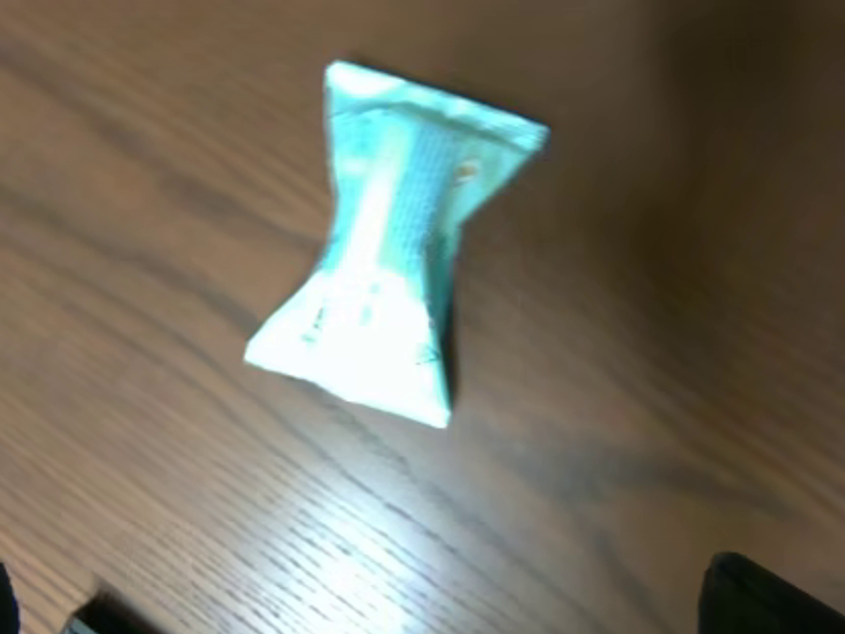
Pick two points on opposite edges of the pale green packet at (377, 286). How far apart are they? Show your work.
Real span ≈ 12.7 cm
Endpoints: (342, 396), (440, 91)
Span in the image = √((440 - 342)² + (396 - 91)²) = 320 px
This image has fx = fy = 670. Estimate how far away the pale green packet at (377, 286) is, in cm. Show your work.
Distance = focal length × real span / span in the image = 670 × 12.7 / 320 = 26.6 cm
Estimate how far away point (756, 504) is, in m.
0.25
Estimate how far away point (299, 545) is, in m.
0.29
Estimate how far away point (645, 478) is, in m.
0.26
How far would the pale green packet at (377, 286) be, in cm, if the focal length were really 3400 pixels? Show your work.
Distance = focal length × real span / span in the image = 3400 × 12.7 / 320 = 134.9 cm
